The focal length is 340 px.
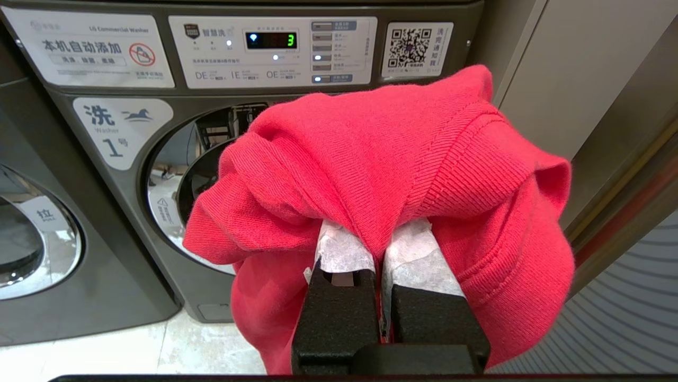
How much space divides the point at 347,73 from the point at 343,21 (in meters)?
0.081

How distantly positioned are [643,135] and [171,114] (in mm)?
915

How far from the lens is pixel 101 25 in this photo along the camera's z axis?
0.455 meters

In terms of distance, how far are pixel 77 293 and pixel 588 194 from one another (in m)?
1.361

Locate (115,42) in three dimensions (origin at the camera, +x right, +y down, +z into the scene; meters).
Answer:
(-0.308, -0.204, 0.472)

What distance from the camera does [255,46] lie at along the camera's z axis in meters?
0.495

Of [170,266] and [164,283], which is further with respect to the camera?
[164,283]

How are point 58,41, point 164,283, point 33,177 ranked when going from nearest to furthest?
point 58,41
point 33,177
point 164,283

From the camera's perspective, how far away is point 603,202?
0.808 meters

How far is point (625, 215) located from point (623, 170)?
4.04 inches

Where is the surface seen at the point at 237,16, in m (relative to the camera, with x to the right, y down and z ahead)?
(-0.137, -0.234, 0.462)

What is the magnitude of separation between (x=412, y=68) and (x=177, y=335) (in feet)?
3.627

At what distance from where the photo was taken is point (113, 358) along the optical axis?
1078 millimetres

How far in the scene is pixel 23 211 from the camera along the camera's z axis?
70.1cm

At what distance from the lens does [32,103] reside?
1.880ft

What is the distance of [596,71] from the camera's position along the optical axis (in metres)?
0.584

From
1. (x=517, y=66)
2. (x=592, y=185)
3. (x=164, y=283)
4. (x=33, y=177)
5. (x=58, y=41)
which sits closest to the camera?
(x=58, y=41)

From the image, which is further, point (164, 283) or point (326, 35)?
point (164, 283)

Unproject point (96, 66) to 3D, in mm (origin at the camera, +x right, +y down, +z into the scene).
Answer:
(-351, -180, 496)

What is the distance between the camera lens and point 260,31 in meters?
0.480

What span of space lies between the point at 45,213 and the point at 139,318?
52.7 cm

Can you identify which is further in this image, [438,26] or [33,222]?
[33,222]

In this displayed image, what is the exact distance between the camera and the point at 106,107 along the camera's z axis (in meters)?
0.547
